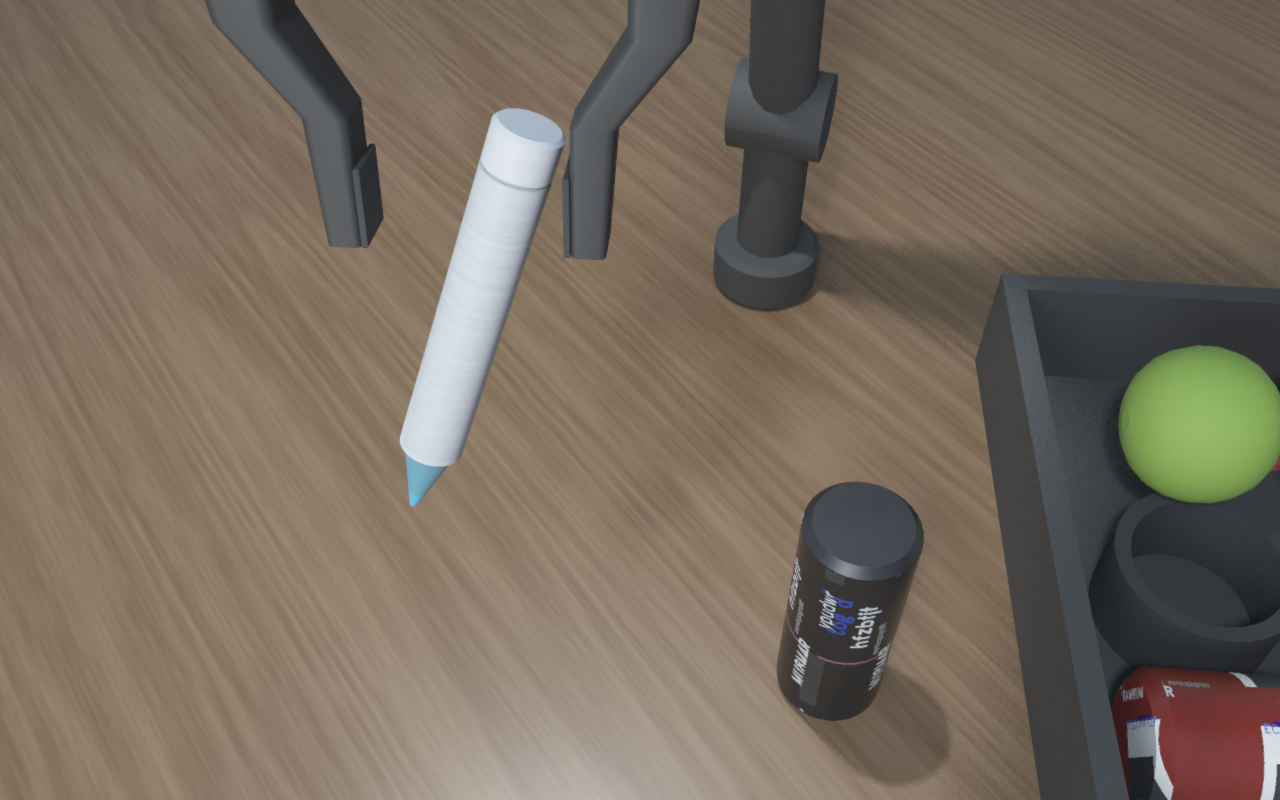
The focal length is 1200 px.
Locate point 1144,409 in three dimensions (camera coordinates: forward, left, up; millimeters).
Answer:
(604, -254, -5)

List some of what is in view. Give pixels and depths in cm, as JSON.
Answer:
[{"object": "can", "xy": [846, 597], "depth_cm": 51.8}, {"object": "marker", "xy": [479, 290], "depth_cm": 27.1}]

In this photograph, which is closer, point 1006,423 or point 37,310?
point 1006,423

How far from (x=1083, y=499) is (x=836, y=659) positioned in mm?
225

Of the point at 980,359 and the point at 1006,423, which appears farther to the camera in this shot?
the point at 980,359

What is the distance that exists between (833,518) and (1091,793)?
157 millimetres

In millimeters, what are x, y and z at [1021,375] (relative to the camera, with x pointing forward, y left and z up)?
(661, -210, 14)

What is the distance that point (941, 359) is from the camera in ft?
2.537

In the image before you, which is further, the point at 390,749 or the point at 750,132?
the point at 750,132

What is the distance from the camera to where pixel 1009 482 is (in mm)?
670

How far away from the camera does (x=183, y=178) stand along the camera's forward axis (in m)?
0.895

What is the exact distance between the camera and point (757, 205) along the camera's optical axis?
757 millimetres

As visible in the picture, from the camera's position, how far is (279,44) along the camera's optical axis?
0.791 ft

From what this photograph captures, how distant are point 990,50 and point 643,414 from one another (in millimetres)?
507

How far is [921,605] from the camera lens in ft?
2.130

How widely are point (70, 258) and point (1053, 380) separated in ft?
2.191

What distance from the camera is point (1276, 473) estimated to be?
2.322ft

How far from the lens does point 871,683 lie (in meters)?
0.581
